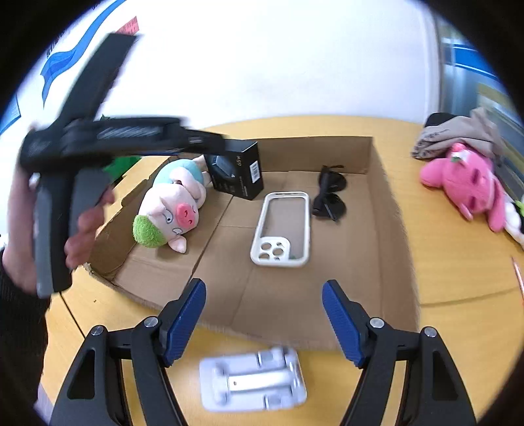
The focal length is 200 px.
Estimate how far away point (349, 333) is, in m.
0.07
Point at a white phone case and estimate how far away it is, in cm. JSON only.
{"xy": [282, 229], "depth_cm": 30.2}
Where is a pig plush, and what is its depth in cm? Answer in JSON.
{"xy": [170, 213], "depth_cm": 28.1}
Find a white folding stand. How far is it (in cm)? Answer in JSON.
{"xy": [252, 380], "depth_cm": 14.8}
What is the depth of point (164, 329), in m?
0.07
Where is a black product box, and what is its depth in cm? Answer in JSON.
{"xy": [239, 174], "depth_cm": 33.9}
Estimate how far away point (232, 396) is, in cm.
13.7
